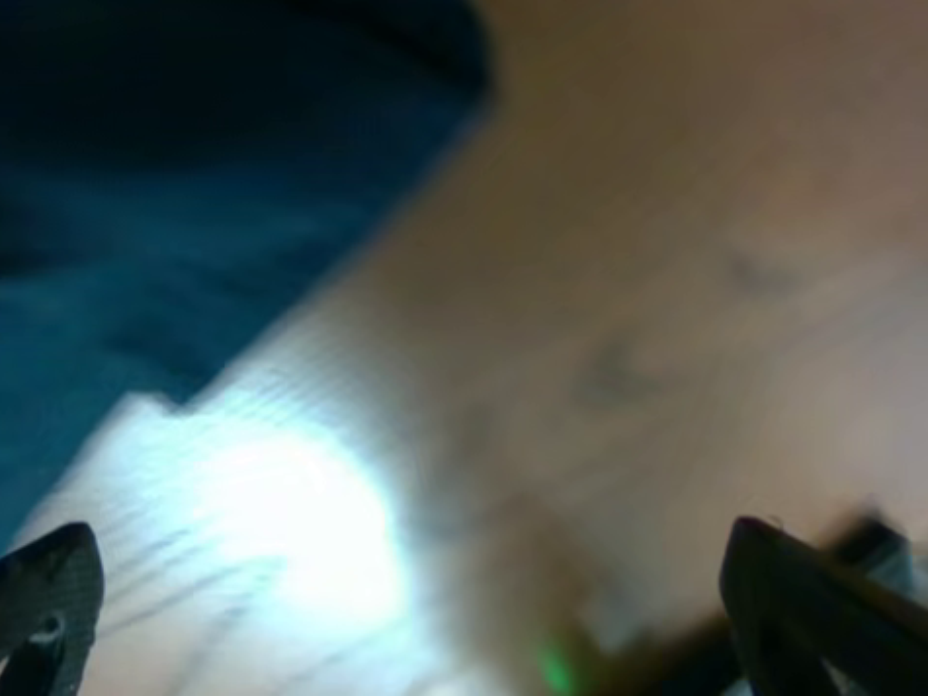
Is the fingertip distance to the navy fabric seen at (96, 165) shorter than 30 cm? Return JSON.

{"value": true}

